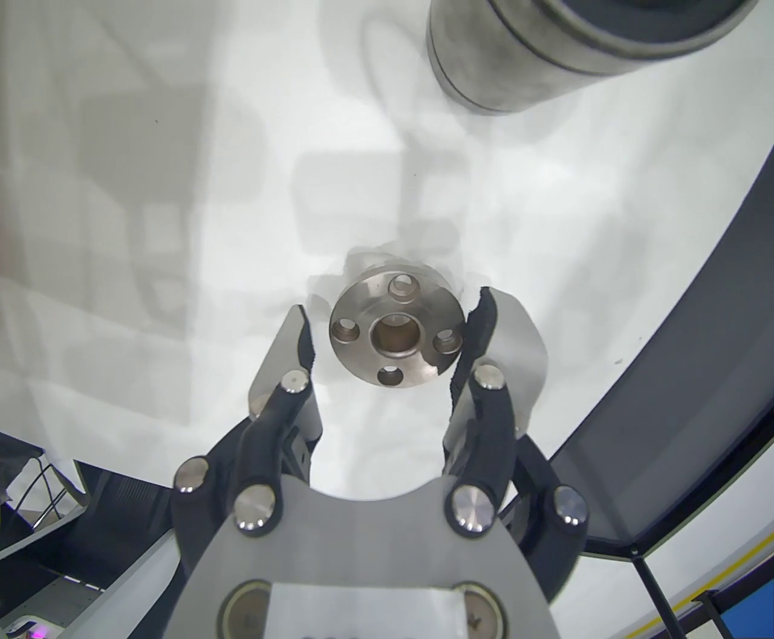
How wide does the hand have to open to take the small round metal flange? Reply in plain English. The real-world width of the small round metal flange is close to 52 millimeters.
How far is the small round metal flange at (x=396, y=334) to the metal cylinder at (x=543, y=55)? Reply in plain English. The segment joining the small round metal flange and the metal cylinder has a length of 93 millimeters.
